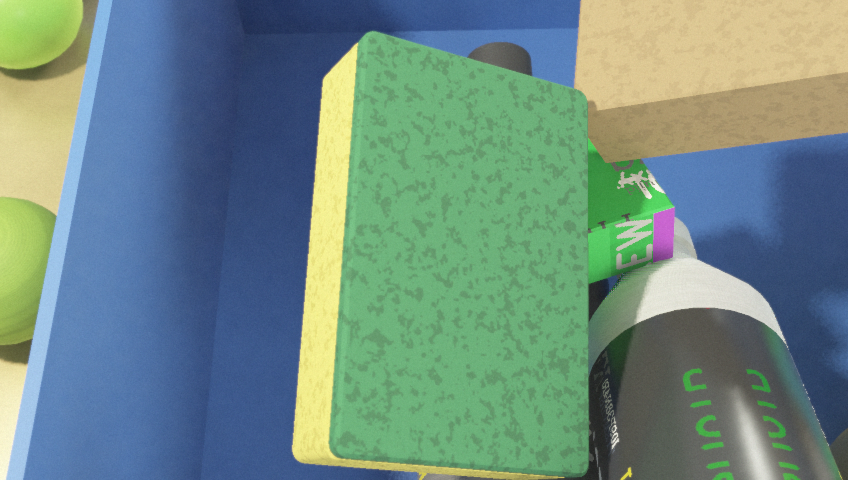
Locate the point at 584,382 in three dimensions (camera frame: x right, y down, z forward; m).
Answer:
(0.044, 0.039, 0.268)

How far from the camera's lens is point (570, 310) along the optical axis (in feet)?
0.891

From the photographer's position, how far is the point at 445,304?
254 mm

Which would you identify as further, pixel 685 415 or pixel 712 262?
pixel 712 262

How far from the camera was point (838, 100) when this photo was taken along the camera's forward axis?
0.907 ft

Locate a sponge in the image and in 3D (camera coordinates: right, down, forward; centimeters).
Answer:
(446, 270), at (0.6, 0.8, 25.6)

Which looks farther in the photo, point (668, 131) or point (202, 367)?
point (202, 367)

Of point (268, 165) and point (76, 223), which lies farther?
point (268, 165)

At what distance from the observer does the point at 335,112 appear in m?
0.273

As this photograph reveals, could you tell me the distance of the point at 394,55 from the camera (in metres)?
0.265

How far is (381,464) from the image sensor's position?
248mm

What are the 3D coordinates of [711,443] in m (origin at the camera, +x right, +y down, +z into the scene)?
(0.073, 0.052, 0.247)

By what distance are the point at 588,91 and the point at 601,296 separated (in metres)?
0.091

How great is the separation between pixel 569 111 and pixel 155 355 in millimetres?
161

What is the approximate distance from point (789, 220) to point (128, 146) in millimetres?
294

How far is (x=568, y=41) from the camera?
0.495 metres

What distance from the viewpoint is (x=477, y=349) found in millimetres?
255

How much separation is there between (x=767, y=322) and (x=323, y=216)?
0.138 m
